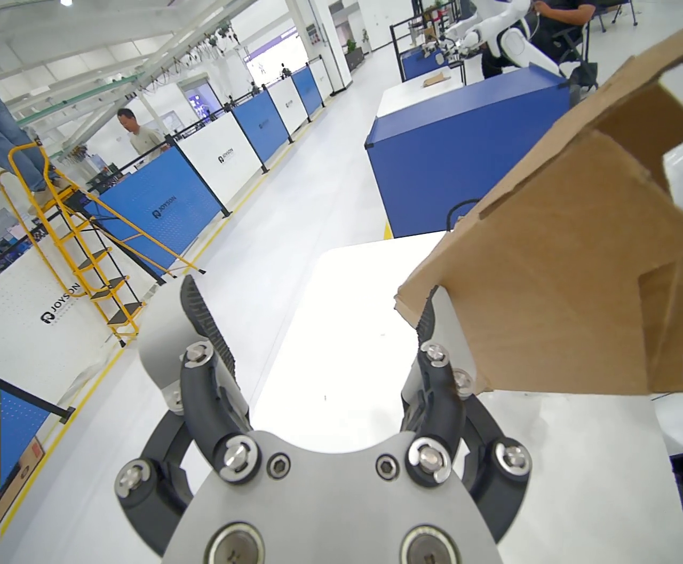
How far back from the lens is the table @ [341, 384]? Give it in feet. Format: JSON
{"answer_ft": 1.5}
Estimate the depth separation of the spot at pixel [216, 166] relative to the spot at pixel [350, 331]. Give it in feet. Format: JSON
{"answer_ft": 10.1}
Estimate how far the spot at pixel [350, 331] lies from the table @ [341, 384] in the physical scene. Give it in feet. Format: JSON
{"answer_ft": 0.4}
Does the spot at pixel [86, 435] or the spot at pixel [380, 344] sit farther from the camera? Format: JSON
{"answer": "spot at pixel [86, 435]"}
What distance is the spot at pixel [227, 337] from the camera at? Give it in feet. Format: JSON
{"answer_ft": 5.9}
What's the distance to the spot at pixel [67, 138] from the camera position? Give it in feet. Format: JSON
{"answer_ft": 15.1}
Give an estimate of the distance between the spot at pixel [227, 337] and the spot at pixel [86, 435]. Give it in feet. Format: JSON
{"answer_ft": 4.0}
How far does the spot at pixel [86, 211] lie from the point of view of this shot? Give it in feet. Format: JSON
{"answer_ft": 6.8}
